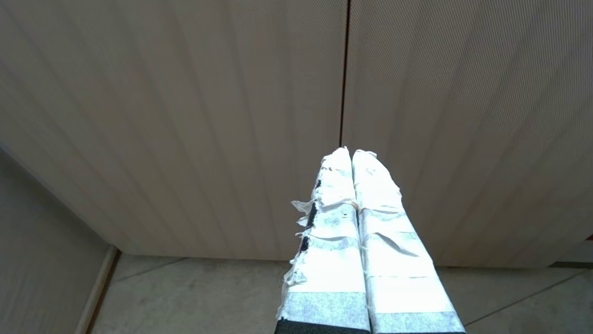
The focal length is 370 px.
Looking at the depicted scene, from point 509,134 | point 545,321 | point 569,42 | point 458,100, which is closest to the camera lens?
point 569,42

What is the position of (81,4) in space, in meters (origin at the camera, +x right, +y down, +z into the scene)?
(-0.171, -0.129, 0.309)

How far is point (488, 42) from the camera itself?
0.299 m

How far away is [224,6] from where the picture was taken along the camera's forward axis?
29.7 cm

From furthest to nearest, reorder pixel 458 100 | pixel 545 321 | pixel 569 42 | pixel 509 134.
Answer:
pixel 545 321
pixel 509 134
pixel 458 100
pixel 569 42

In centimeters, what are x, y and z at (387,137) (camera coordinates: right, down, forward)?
(10.2, -3.2, 40.4)

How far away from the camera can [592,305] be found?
67.9 centimetres

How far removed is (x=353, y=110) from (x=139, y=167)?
29.4 centimetres

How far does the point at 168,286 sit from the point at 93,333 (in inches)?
6.11

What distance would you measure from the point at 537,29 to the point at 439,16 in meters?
0.082

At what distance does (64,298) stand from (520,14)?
2.564 feet

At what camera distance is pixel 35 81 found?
38.4cm

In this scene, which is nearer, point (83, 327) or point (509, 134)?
point (509, 134)

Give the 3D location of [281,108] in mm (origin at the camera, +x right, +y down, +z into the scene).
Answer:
(-15, -60, 381)

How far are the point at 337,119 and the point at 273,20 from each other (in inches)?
4.92

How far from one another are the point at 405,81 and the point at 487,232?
0.367 meters

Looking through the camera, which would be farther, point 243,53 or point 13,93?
point 13,93

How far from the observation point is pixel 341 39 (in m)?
0.310

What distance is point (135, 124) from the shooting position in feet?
1.386

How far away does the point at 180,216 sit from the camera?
598 millimetres

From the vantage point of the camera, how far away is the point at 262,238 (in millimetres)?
643

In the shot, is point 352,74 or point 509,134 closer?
point 352,74

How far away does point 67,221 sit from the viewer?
664mm
